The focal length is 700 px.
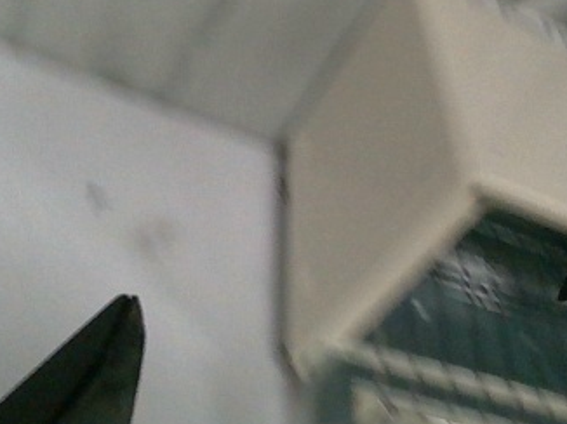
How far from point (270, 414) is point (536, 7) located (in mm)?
306

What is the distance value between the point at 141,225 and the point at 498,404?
9.91 inches

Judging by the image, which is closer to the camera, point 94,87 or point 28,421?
point 28,421

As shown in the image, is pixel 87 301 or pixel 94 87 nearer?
pixel 87 301

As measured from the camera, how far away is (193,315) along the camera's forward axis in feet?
1.406

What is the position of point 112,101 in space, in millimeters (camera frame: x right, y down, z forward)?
(-126, -82, 509)

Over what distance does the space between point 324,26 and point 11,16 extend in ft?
0.706

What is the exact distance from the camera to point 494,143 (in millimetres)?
307

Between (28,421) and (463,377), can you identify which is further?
(463,377)

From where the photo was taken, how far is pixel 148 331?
0.408 meters

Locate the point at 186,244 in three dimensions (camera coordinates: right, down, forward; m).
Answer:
(-0.063, 0.021, 0.461)

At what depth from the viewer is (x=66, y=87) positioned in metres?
0.497

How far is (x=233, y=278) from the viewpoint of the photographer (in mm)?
460

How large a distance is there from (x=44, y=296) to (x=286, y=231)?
180mm

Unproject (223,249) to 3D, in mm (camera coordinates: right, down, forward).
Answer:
(-40, 24, 471)

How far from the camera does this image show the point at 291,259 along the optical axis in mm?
453

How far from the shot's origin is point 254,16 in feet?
1.508

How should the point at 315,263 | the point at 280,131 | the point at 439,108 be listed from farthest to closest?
the point at 280,131 > the point at 315,263 > the point at 439,108

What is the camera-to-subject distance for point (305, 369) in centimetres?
40.3

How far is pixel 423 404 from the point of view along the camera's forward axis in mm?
417

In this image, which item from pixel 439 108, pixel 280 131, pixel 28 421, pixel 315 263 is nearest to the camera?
pixel 28 421

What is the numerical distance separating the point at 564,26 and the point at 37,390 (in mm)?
459

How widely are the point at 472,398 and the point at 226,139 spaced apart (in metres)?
0.257
